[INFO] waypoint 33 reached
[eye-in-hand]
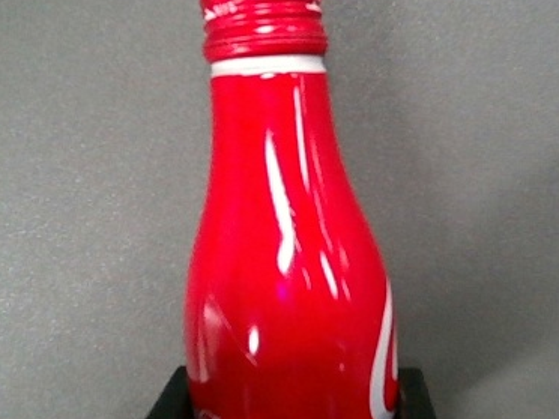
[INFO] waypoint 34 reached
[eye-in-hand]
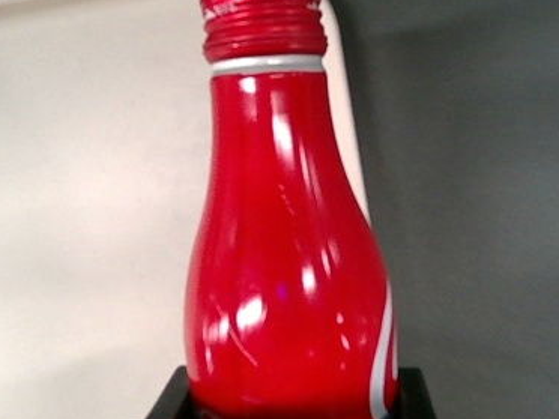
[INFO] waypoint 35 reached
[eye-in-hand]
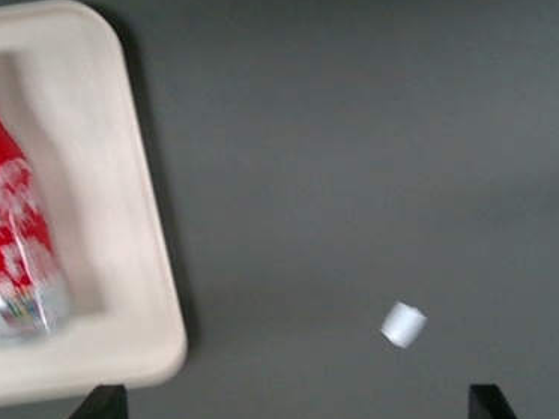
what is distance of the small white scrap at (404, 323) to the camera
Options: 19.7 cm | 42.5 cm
42.5 cm
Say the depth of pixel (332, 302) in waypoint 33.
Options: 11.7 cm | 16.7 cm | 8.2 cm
11.7 cm
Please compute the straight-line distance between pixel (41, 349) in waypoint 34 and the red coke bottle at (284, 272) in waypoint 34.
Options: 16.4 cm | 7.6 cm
16.4 cm
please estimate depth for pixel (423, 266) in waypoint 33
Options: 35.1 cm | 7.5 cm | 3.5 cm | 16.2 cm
16.2 cm
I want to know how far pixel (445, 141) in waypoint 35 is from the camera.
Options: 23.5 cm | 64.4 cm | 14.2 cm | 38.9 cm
38.9 cm
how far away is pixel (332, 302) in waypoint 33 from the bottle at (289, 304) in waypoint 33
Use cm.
0.9 cm
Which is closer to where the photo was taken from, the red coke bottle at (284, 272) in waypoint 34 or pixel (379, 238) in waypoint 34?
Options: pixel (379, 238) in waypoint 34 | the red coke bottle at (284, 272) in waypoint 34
the red coke bottle at (284, 272) in waypoint 34
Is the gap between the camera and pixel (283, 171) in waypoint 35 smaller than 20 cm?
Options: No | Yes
No
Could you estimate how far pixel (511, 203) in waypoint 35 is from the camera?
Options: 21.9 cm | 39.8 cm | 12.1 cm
39.8 cm
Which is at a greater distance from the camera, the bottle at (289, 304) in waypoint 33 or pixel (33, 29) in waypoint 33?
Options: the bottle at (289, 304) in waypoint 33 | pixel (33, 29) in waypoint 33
pixel (33, 29) in waypoint 33
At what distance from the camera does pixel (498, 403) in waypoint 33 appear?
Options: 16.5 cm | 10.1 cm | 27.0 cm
16.5 cm
